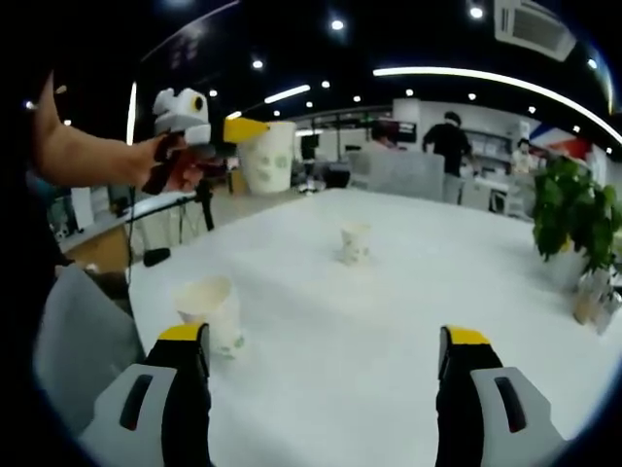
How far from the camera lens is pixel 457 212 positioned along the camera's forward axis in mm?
788

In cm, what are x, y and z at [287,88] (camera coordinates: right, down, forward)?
(-79.3, -346.7, 385.5)

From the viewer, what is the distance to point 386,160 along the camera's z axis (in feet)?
3.595

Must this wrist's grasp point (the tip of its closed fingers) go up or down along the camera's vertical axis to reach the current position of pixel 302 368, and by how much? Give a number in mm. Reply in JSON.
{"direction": "down", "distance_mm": 104}

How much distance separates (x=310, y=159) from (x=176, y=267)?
4849mm

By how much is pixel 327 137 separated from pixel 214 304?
250.11 inches

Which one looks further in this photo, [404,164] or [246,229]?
[404,164]

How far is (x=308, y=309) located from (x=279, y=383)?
0.138 metres

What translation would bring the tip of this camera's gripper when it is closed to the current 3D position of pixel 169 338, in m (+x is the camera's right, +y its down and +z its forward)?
(-0.086, -0.005, -0.056)

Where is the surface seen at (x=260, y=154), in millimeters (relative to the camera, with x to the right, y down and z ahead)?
(-69, -94, 215)

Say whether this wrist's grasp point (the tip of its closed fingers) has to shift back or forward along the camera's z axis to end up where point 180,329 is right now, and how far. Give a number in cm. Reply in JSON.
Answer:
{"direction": "back", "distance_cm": 4.5}

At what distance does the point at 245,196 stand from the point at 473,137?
5.929 m

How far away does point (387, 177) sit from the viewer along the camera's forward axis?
3.647ft

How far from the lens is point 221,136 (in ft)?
0.599

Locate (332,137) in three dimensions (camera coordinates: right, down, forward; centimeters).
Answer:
(35.4, -298.5, 571.9)

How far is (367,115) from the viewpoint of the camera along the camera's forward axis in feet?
16.404

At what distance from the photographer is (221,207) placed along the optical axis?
171.64 inches

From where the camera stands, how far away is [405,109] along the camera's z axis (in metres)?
4.125

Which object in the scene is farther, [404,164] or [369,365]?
[404,164]

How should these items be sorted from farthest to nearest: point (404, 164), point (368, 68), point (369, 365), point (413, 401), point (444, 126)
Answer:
point (368, 68)
point (444, 126)
point (404, 164)
point (369, 365)
point (413, 401)

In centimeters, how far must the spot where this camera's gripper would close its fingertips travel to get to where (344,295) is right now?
22.3

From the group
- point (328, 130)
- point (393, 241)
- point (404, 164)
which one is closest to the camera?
point (393, 241)

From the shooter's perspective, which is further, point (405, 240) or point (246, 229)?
point (246, 229)

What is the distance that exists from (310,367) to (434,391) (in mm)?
154

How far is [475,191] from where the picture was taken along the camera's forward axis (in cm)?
204.2

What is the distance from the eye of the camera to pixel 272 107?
5.084m

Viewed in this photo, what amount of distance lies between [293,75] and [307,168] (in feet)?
8.850
